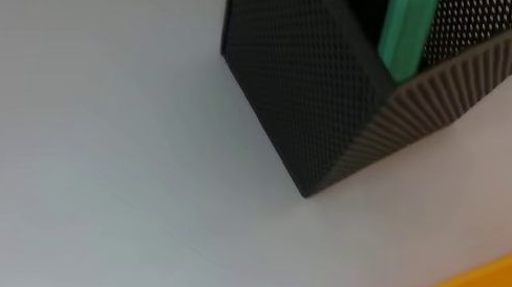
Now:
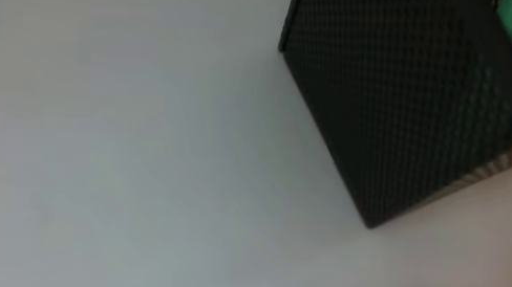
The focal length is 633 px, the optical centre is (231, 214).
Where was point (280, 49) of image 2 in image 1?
[221, 52]
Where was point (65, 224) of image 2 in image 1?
[47, 209]
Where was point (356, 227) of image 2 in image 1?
[294, 200]
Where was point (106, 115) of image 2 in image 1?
[77, 116]
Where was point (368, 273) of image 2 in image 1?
[305, 236]
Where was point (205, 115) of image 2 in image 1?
[161, 112]
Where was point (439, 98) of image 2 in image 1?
[330, 79]
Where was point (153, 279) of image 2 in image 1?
[124, 250]
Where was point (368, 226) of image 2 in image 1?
[304, 197]
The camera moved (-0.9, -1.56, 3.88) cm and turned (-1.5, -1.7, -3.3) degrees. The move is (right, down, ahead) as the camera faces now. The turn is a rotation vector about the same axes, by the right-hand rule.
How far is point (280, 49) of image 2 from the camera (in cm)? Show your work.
Same point in image 1: (221, 52)
Lens distortion: small
Corrected for the turn = (221, 52) rotated by (1.5, 1.7, 3.3) degrees = (250, 34)
Shift in x = 250 - 280 = -30 px
Pixels from centre = 250 - 231 = 19 px
Depth = (focal length * move right - pixels from centre * move ahead) / shift = (633 * (-0.9) - 19 * 3.88) / (-30) = (-569.7 - 73.72) / (-30) = -643.42 / (-30) = 21.4 cm
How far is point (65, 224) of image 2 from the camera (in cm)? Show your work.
Same point in image 1: (47, 209)
Lens distortion: small
Corrected for the turn = (47, 209) rotated by (1.5, 1.7, 3.3) degrees = (68, 183)
Shift in y = 183 - 224 = -41 px
Pixels from centre = 183 - 214 = -31 px
Depth = (focal length * move down - pixels from centre * move ahead) / shift = (633 * (-1.56) - (-31) * 3.88) / (-41) = (-987.48 - (-120.28)) / (-41) = -867.2 / (-41) = 21.2 cm
